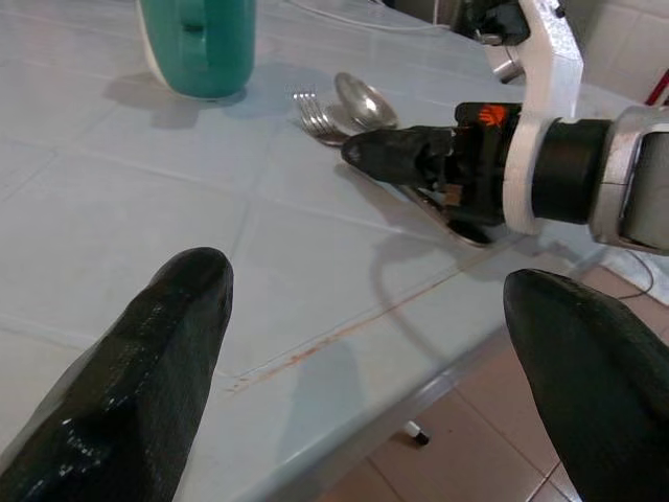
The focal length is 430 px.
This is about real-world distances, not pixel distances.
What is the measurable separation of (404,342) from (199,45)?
224 mm

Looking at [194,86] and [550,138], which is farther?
[194,86]

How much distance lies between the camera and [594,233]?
0.605ft

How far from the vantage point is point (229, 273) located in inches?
3.99

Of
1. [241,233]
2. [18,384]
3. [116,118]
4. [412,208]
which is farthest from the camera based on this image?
[116,118]

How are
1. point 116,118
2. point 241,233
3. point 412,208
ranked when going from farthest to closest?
point 116,118 → point 412,208 → point 241,233

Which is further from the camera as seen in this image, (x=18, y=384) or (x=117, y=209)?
(x=117, y=209)

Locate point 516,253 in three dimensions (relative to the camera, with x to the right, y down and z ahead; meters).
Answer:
(0.092, 0.003, 0.221)

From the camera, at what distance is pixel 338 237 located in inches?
8.34

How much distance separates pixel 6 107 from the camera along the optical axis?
269mm

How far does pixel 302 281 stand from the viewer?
0.185 m

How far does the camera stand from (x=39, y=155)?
9.12 inches

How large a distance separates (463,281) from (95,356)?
166 millimetres

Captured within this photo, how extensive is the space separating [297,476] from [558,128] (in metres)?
0.171

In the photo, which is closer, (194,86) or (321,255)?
(321,255)

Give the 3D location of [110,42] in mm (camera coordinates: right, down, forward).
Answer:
(-215, -192, 392)

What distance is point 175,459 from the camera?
2.76 inches

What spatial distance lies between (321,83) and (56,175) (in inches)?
9.21

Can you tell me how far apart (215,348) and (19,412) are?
8.1 cm

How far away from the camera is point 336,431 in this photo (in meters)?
0.136

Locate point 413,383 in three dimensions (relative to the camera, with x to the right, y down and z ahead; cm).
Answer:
(2.7, 5.0, 15.6)

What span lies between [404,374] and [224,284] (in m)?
0.087

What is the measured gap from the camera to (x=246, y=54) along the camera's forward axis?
30.5cm
